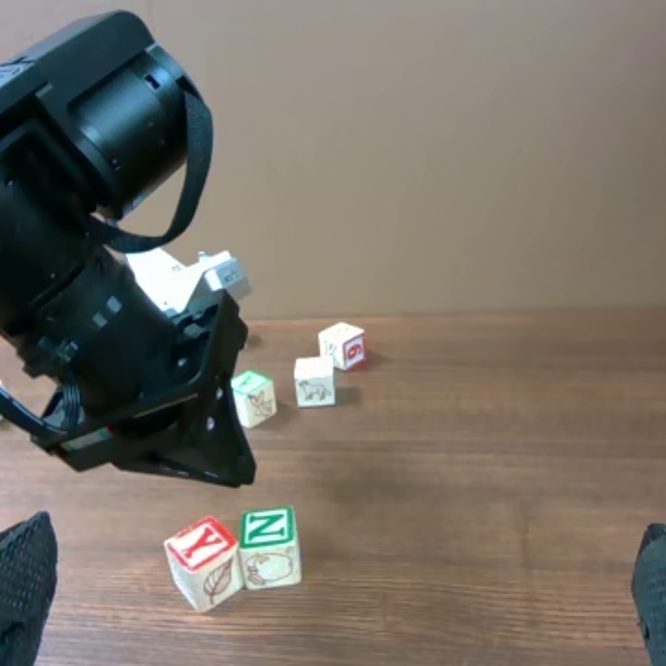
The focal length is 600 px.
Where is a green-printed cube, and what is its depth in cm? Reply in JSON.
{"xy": [271, 555], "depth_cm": 31.9}
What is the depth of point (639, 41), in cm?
51.8
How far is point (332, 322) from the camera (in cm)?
63.7
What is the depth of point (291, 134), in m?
0.58
